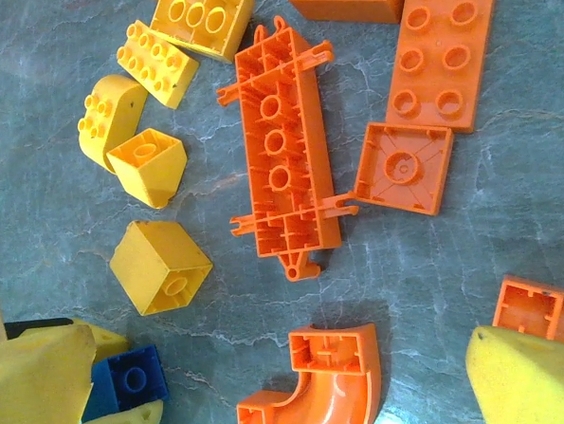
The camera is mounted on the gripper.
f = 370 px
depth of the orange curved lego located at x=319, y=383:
15.2cm.
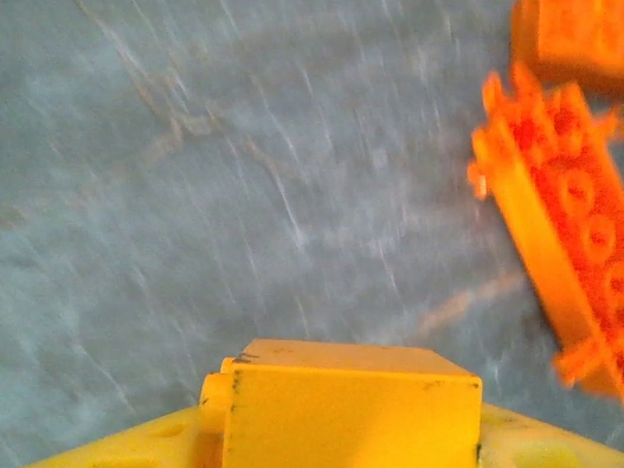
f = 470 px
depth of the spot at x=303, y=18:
16.7cm.
